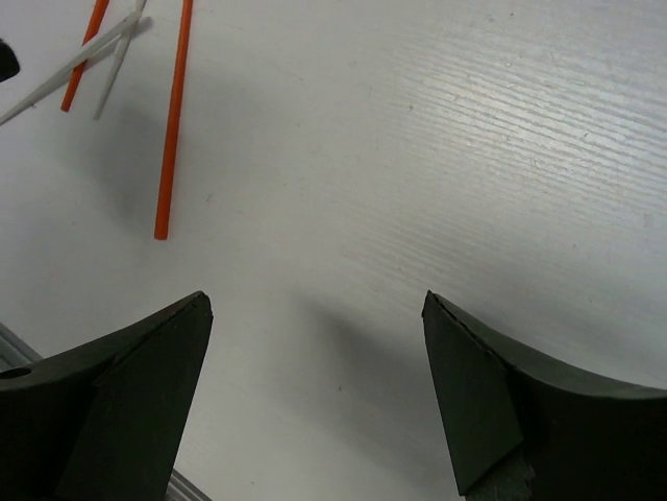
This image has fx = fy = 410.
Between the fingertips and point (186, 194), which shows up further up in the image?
point (186, 194)
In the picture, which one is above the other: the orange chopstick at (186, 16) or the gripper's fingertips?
the orange chopstick at (186, 16)
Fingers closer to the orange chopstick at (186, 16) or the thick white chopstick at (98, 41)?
orange chopstick
